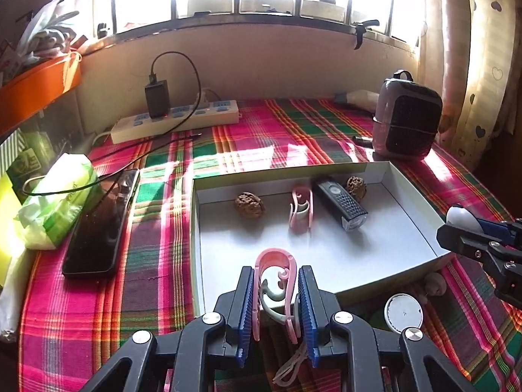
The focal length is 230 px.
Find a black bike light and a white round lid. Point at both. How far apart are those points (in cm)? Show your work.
Black bike light: pixel (340, 204), depth: about 22.5 cm
White round lid: pixel (403, 312), depth: about 13.8 cm
Offset in the image plane: about 8.4 cm
Depth offset = 22.5 - 13.8 = 8.7 cm
Straight-line distance = sqrt(offset in the image plane^2 + depth offset^2) = sqrt(8.4^2 + 8.7^2) = 12.1 cm
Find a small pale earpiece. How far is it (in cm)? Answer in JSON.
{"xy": [435, 283], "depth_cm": 16.7}
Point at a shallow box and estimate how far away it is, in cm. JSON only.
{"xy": [412, 198], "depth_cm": 24.1}
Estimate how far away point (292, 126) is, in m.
0.411
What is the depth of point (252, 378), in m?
0.131
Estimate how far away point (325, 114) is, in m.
0.472
